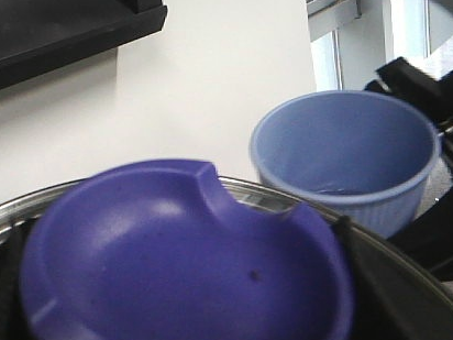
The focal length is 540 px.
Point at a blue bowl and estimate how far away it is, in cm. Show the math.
Location: (162, 286)
Edges: (21, 275), (350, 275)
Span in pixels = 350 - 21 = 329 px
Actual span ≈ 5.2 cm
Distance = focal length × actual span / span in pixels = 540 × 5.2 / 329 = 8.5 cm
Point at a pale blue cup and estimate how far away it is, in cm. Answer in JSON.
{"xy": [357, 152], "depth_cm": 29.0}
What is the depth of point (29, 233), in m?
0.095
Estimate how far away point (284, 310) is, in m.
0.089
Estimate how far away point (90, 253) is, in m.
0.096
